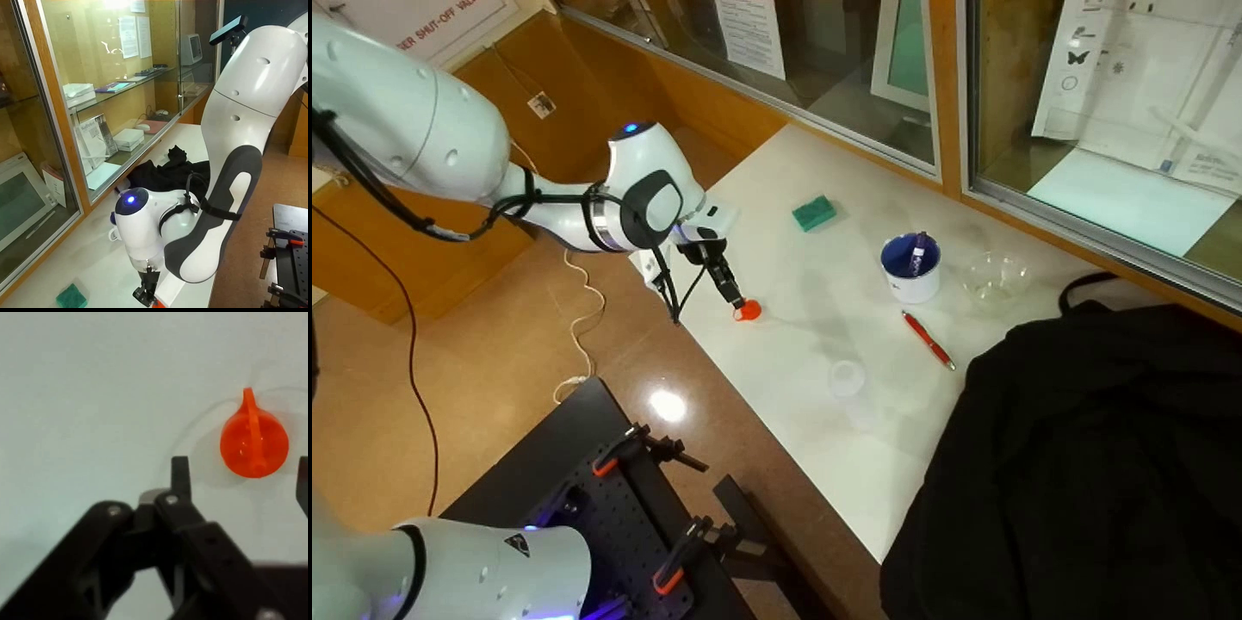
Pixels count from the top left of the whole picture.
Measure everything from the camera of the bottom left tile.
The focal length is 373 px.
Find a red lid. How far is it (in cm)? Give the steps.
Pixel: (254, 440)
Edges: (231, 417), (275, 470)
Apparent size = √((275 − 231)² + (470 − 417)²) = 69 px
Physical size ≈ 4.2 cm
Distance from the camera = focal length × physical size / apparent size = 373 × 4.2 / 69 = 22.7 cm
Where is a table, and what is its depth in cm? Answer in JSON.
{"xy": [49, 386], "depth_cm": 24.4}
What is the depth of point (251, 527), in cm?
25.7
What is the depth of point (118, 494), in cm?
26.2
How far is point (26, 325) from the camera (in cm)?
23.4
